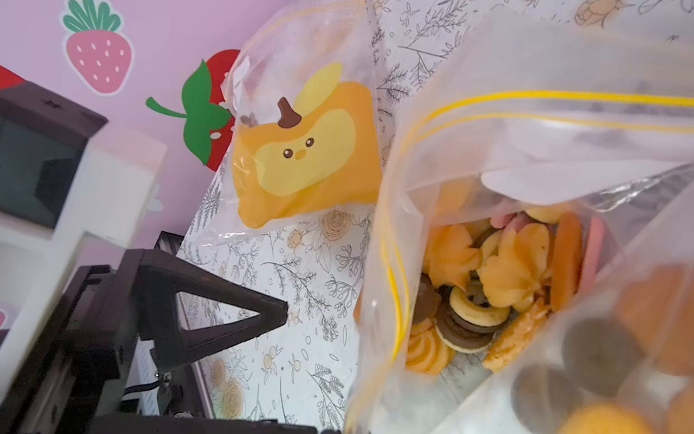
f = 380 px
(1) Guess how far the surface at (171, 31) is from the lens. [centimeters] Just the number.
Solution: 47.0
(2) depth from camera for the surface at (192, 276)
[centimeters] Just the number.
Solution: 17.0
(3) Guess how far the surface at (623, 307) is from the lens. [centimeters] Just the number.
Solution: 16.3
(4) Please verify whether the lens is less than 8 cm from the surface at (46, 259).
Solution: no
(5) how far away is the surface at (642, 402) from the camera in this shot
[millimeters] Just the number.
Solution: 152
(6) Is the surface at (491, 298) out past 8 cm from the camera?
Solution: yes
